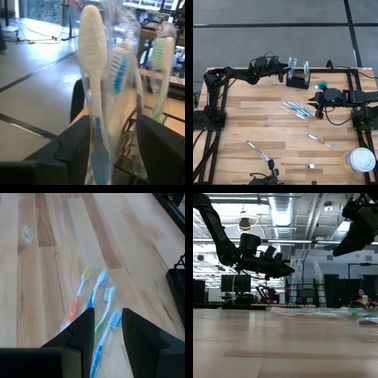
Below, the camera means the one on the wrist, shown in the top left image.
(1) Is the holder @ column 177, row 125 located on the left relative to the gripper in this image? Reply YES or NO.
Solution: NO
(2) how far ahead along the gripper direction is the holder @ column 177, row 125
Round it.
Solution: About 25 centimetres, forward only.
